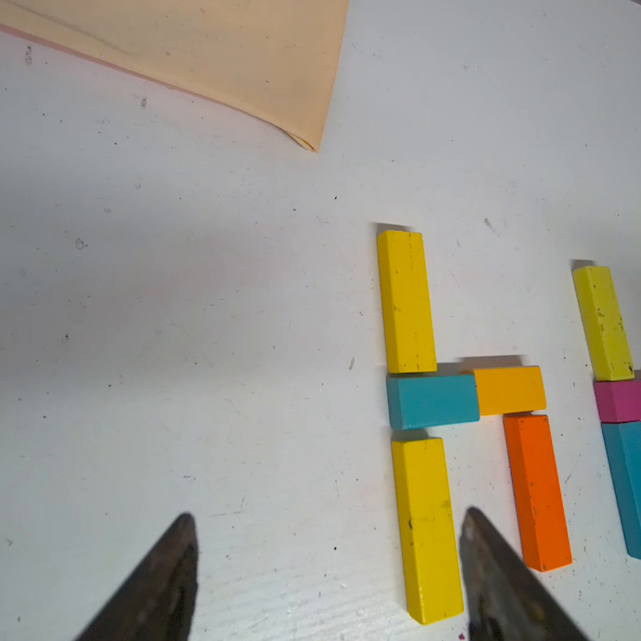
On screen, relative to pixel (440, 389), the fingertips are lower.
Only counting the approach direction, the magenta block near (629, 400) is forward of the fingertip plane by 194 millimetres.
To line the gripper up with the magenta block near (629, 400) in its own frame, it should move 240 millimetres right and 129 millimetres down.
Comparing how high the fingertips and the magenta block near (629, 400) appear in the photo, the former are lower.
